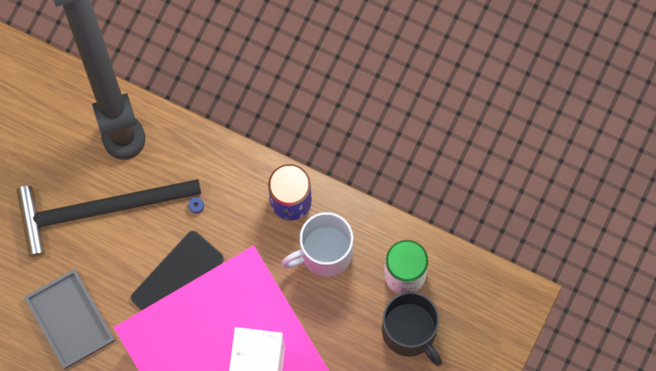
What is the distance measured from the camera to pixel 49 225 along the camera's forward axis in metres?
3.67

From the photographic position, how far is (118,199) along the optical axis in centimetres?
366.7

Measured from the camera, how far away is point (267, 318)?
134.48 inches

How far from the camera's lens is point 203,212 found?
3.69m

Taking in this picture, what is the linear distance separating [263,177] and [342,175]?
0.87 metres

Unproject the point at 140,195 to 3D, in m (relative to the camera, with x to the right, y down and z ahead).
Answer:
(-0.298, 0.017, 3.667)

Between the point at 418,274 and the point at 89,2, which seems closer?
the point at 89,2

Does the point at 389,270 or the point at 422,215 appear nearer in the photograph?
the point at 389,270

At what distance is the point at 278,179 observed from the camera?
11.720 feet

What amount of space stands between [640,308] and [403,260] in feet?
3.56

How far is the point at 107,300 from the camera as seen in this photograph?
11.997ft

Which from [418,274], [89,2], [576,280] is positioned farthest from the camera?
[576,280]

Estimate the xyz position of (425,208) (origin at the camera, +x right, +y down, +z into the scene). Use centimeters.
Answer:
(19.1, 4.5, 454.6)

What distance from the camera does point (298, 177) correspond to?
3.57 metres

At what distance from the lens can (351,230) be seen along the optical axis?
3.57 meters

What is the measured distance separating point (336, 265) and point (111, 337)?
14.76 inches

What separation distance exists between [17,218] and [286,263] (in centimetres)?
44.7
